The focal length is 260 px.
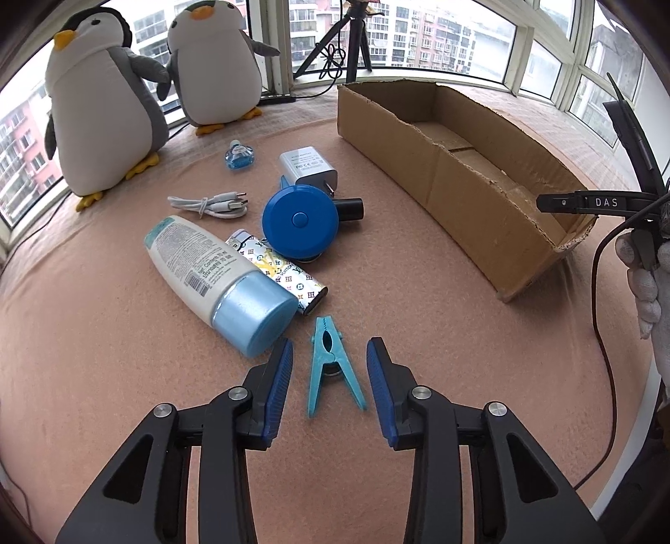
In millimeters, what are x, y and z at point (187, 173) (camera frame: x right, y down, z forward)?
(-152, -111, 228)

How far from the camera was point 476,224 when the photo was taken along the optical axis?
0.145 metres

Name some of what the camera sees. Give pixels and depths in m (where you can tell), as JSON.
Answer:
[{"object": "patterned tube", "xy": [279, 270], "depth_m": 0.151}, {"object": "teal clothespin", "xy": [331, 368], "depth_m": 0.128}, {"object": "white charger", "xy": [308, 165], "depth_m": 0.181}, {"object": "round blue tape measure", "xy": [300, 221], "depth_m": 0.152}, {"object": "coiled cable", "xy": [210, 205]}, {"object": "pale blue cap", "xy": [255, 311], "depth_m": 0.119}]

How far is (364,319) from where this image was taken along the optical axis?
0.477 ft

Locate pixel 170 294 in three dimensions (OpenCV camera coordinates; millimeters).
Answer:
(-110, 12, 153)

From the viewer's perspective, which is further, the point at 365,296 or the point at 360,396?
the point at 365,296

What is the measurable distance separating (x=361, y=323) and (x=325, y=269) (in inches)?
1.65

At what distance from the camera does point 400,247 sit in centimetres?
17.3

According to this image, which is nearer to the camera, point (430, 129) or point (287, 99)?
point (430, 129)

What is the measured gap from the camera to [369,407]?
0.392ft

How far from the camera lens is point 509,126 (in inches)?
7.75

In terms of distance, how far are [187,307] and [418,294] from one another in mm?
148

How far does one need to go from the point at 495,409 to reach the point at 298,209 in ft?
0.468

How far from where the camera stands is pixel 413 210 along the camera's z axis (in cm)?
19.3

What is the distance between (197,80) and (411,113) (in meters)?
0.277

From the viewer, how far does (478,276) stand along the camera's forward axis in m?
0.160

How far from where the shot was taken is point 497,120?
206 mm

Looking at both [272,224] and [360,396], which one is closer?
[360,396]
